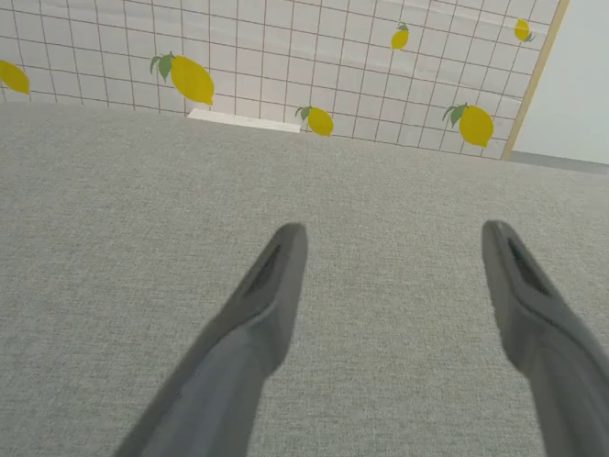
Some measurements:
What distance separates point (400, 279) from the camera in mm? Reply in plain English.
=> It's 268 mm away.
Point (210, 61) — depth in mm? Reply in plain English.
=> I'd estimate 895 mm.
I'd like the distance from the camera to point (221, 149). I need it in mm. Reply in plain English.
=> Approximately 393 mm.
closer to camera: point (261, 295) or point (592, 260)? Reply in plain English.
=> The closer one is point (261, 295).
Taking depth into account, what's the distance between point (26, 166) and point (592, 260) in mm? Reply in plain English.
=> I get 414 mm.
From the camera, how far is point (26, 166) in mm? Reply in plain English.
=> About 346 mm from the camera.
